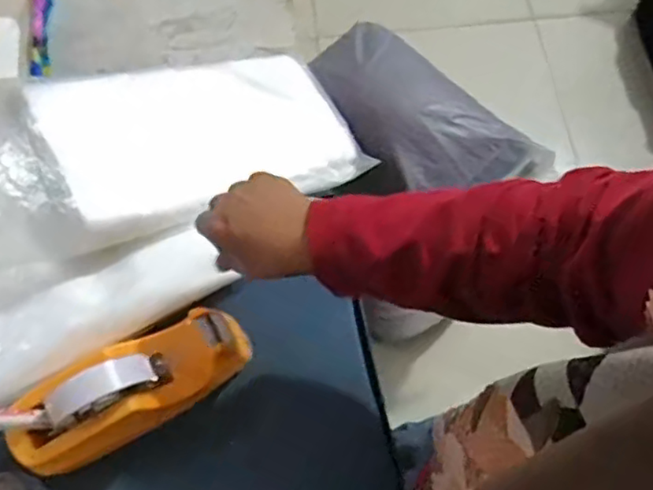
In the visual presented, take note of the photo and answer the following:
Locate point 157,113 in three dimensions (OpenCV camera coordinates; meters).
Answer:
(-0.170, -0.133, 0.645)

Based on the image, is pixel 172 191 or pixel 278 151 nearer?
pixel 172 191

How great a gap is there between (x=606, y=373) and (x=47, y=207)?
472 mm

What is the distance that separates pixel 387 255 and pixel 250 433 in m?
0.258

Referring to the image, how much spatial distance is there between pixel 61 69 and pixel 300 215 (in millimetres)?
468

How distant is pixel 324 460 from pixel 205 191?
0.280 meters

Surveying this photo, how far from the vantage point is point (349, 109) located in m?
0.893

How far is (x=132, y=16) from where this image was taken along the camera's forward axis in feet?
2.703

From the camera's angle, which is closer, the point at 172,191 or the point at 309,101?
the point at 172,191

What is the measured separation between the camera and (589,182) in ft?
1.294

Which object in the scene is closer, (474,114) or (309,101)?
(309,101)

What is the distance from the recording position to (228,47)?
0.812m

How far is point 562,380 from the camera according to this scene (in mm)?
277

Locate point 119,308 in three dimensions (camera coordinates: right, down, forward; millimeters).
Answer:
(-191, 58, 593)

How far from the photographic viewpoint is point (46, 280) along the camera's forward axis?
58.4cm

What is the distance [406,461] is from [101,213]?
14.34 inches

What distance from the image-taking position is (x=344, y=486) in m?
0.571

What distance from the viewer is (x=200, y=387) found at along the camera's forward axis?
566mm

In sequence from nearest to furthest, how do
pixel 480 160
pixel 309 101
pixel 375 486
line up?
1. pixel 375 486
2. pixel 309 101
3. pixel 480 160

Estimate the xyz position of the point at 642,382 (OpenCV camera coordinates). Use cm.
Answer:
(11.6, 5.0, 22.7)

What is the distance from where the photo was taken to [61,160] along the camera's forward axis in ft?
1.904

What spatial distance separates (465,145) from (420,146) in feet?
0.226

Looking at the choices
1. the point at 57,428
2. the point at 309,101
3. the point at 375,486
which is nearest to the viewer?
the point at 57,428
